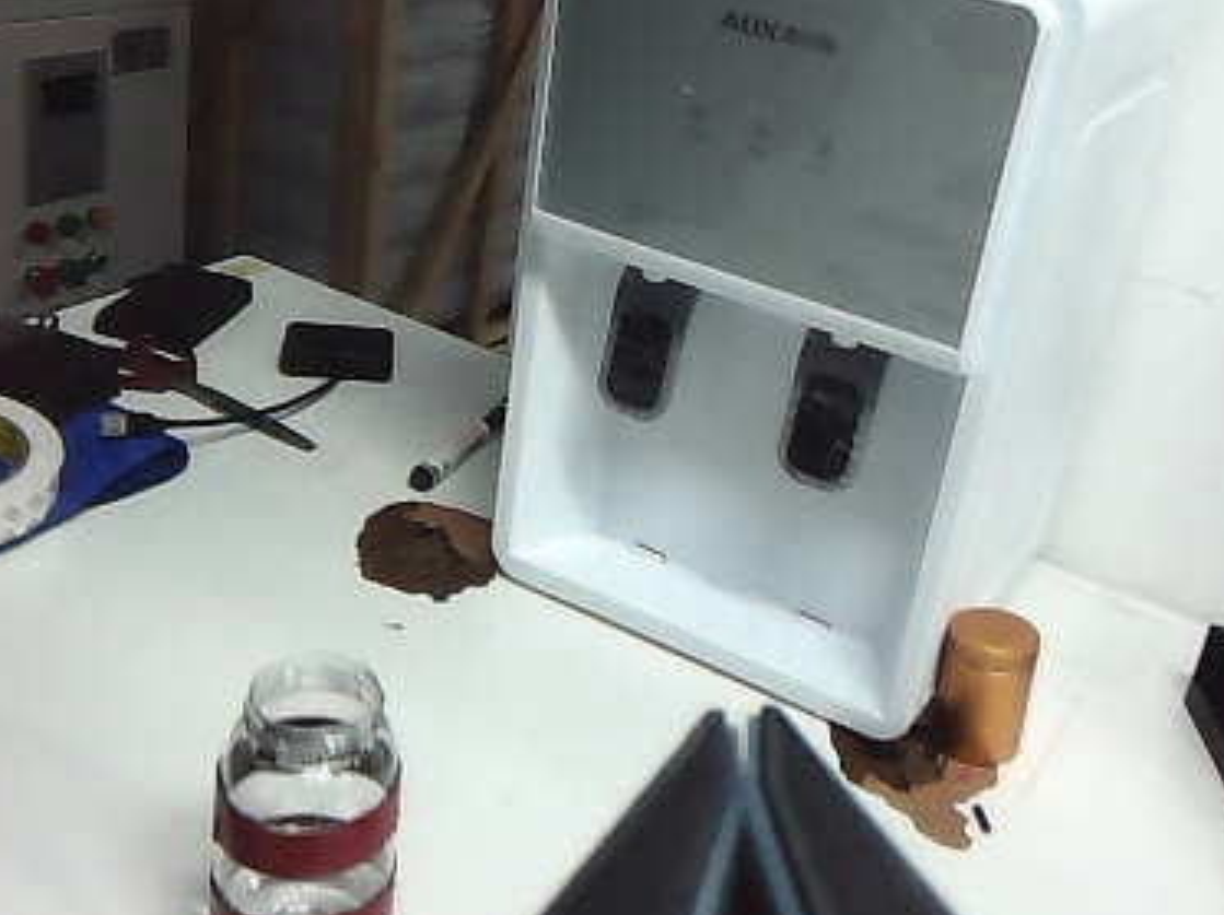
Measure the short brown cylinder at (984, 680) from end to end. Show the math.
Physical size ~ 7.8 cm
Edge pixels: (967, 763), (1000, 609)
Apparent size = sqrt((1000 - 967)**2 + (763 - 609)**2) = 157 px
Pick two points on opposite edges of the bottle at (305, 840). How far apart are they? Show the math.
Physical size ~ 6.1 cm
Edge pixels: (213, 836), (393, 845)
Apparent size = sqrt((393 - 213)**2 + (845 - 836)**2) = 180 px
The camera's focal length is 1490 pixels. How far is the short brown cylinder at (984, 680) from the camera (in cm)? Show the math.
Distance from the camera = focal length * physical size / apparent size = 1490 * 7.8 / 157 = 74.0 cm
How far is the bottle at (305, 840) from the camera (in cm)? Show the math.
Distance from the camera = focal length * physical size / apparent size = 1490 * 6.1 / 180 = 50.5 cm
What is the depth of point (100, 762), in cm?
65.3
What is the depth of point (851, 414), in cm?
69.8
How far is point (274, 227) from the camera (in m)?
2.57
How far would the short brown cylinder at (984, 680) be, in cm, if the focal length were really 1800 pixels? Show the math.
Distance from the camera = focal length * physical size / apparent size = 1800 * 7.8 / 157 = 89.4 cm
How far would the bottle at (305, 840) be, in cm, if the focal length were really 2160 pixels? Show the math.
Distance from the camera = focal length * physical size / apparent size = 2160 * 6.1 / 180 = 73.2 cm
